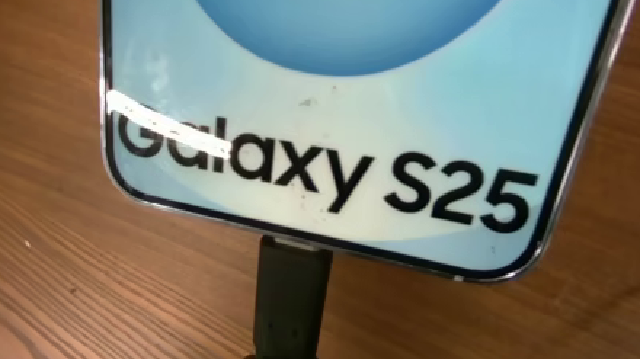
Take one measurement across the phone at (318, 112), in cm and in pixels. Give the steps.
Actual size ~ 7.0 cm
Edges: (102, 112), (592, 112)
Size in pixels = 592 - 102 = 490 px
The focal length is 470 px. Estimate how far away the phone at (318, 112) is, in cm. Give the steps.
Distance from the camera = focal length * actual size / size in pixels = 470 * 7.0 / 490 = 6.7 cm
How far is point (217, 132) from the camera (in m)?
0.07
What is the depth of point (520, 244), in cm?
6.3
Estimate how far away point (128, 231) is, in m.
0.41
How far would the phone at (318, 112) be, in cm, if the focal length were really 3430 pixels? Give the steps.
Distance from the camera = focal length * actual size / size in pixels = 3430 * 7.0 / 490 = 49.0 cm
